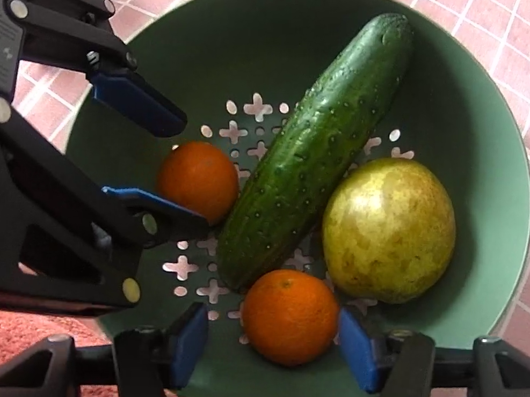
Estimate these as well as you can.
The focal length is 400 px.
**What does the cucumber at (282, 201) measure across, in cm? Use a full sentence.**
For the cucumber at (282, 201), the width is 3.5 centimetres.

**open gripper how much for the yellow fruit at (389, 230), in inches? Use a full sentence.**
Width-wise, the yellow fruit at (389, 230) comes in at 2.3 inches.

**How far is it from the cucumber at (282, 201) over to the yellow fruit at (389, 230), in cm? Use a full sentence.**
The cucumber at (282, 201) and the yellow fruit at (389, 230) sit about 5.0 centimetres from each other.

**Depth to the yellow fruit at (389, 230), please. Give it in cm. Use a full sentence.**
In camera coordinates, the yellow fruit at (389, 230) has a depth of 15.8 centimetres.

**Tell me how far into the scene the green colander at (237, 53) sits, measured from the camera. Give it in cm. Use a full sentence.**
The z-distance from the camera to the green colander at (237, 53) is 20.1 centimetres.

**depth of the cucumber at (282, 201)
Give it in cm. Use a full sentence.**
The cucumber at (282, 201) sits 18.1 centimetres from the camera.

